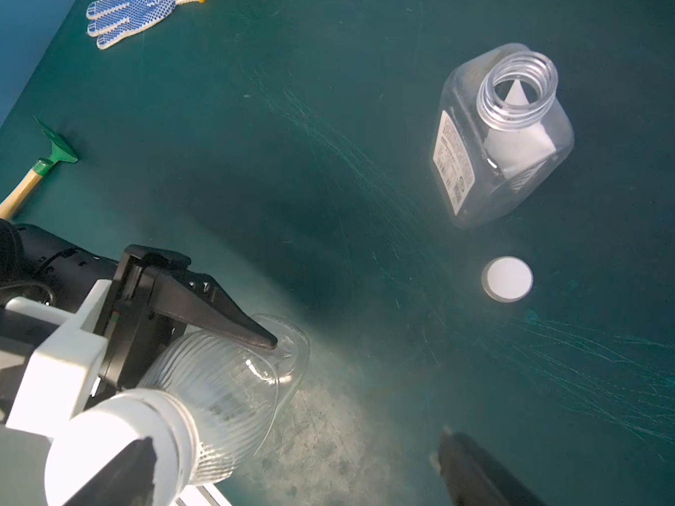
Please say if the white bottle cap @ (507, 275) is on the left or right of the tool. Return JSON.
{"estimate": "right"}

I want to know how far the white bottle cap @ (507, 275) is from the camera. Measure in cm. Roughly is fine. Return JSON.
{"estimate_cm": 32}

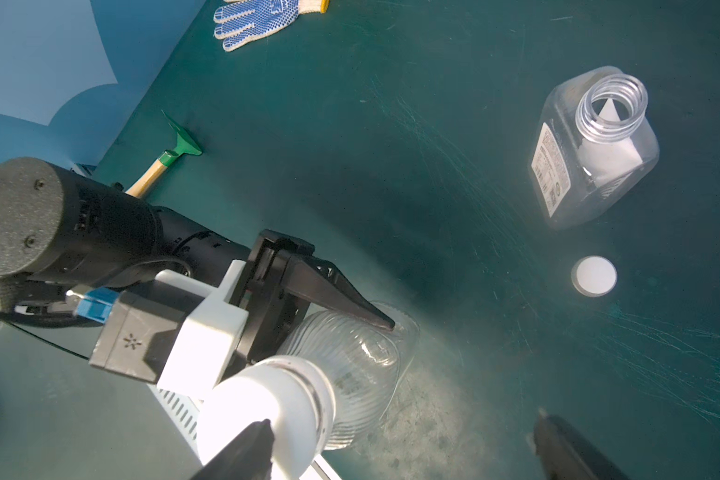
Please say if the white cap @ (592, 270) is on the left or right of the tool. Return JSON.
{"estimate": "right"}

I want to know how far the white cap @ (592, 270) is from the camera. Measure in cm. Roughly is fine. Return JSON.
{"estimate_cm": 33}

